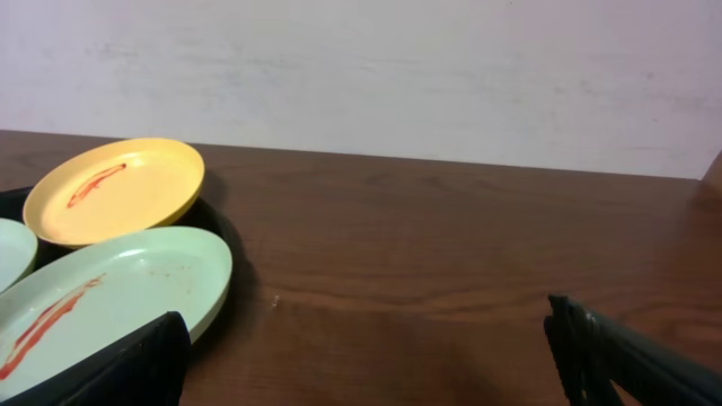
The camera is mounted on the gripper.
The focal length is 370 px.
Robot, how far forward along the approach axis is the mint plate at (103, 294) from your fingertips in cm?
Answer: 17.1 centimeters.
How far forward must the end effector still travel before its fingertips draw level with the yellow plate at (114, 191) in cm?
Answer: 31.6 centimeters.
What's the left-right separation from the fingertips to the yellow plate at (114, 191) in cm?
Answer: 28.6 centimeters to the left.
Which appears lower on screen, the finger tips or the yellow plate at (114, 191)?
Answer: The finger tips.
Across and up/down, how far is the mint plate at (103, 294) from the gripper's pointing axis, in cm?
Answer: 21.5 centimeters to the left / 12.7 centimeters down.
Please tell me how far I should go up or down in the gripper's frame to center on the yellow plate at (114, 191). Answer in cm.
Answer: 9.3 centimeters down.
